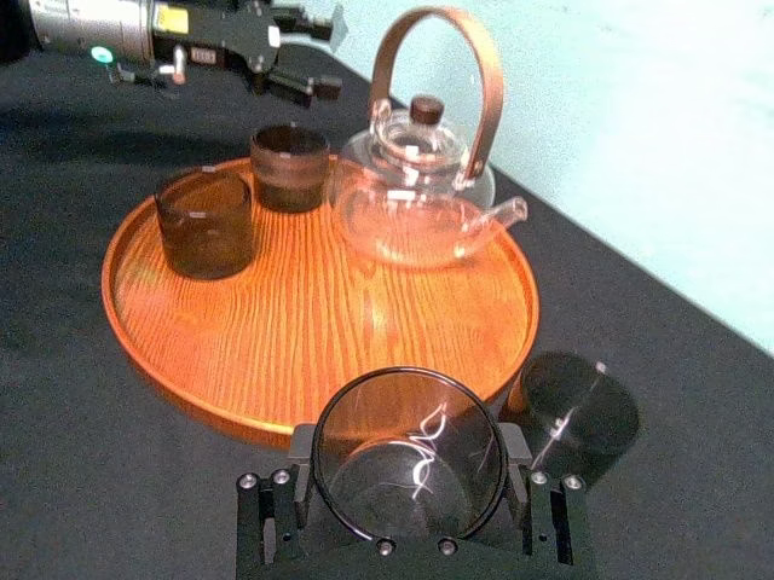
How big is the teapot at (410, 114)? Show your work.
True size: about 18.9 cm
Edge pixels: (394, 24), (439, 266)
Apparent size = sqrt((439 - 394)^2 + (266 - 24)^2) = 246 px
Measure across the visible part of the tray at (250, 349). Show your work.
True size: about 28.6 cm
Edge pixels: (108, 317), (535, 334)
Apparent size = sqrt((535 - 108)^2 + (334 - 317)^2) = 427 px
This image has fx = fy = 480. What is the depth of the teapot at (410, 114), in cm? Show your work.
Distance = focal length * true size / apparent size = 480 * 18.9 / 246 = 36.9 cm
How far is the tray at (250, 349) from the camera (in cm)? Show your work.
Distance = focal length * true size / apparent size = 480 * 28.6 / 427 = 32.1 cm
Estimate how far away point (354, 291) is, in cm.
37.2
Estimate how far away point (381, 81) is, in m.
0.401
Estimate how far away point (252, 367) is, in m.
0.302
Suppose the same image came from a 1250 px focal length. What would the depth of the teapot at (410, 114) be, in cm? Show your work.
Distance = focal length * true size / apparent size = 1250 * 18.9 / 246 = 96.0 cm
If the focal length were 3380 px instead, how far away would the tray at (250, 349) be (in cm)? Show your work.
Distance = focal length * true size / apparent size = 3380 * 28.6 / 427 = 226.4 cm
